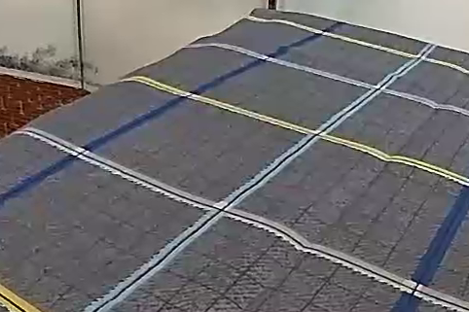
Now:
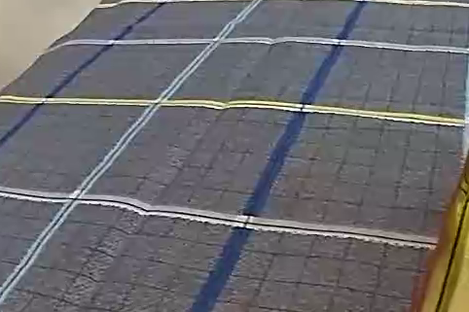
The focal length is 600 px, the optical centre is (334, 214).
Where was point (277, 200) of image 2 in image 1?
[449, 275]
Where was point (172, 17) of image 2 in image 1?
[329, 51]
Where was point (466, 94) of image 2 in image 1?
out of view
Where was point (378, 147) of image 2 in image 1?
out of view
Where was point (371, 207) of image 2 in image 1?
out of view
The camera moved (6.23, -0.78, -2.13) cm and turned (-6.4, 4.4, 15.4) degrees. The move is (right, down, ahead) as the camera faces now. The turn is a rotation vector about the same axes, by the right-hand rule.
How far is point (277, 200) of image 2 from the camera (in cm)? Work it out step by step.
Match in image 1: (449, 275)
Lens distortion: small
Corrected for the turn = (449, 275) rotated by (6.4, -4.4, -15.4) degrees = (405, 182)
Shift in x = 405 - 277 = 128 px
Pixels from centre = 405 - 334 = 71 px
Depth = (focal length * move right - pixels from centre * move ahead) / shift = (600 * 6.23 - 71 * (-2.13)) / 128 = (3738 - (-151.23)) / 128 = 3889.23 / 128 = 30.4 cm
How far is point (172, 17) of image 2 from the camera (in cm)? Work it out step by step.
Match in image 1: (329, 51)
Lens distortion: too large to triangulate
Depth by eye: about 53.3 cm
